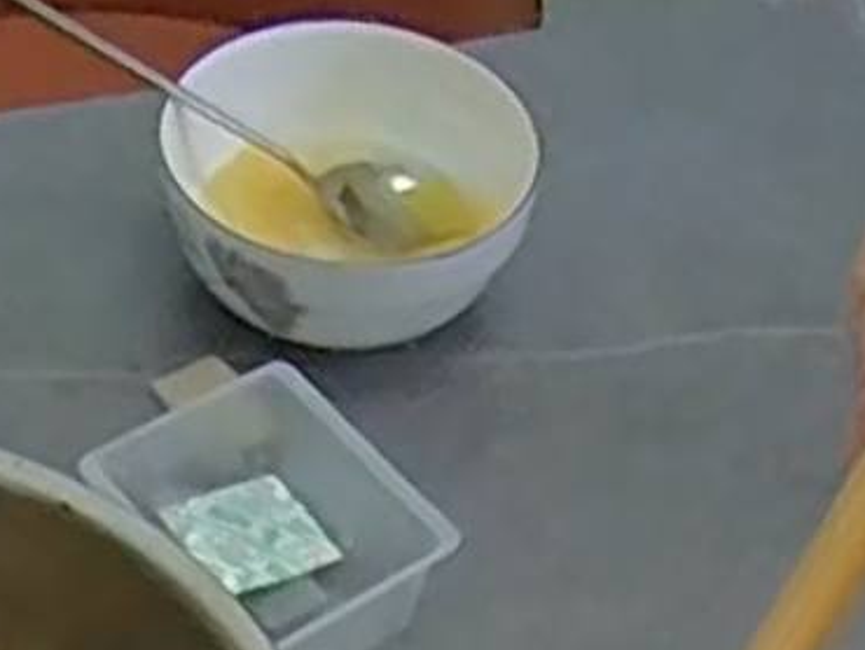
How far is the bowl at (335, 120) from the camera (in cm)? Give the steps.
Endpoints: (160, 169), (539, 169)
Actual span ≈ 13.2 cm
Span in the image = 539 - 160 = 379 px
Focal length ≈ 1820 px
Distance = focal length * actual span / span in the image = 1820 * 13.2 / 379 = 63.4 cm
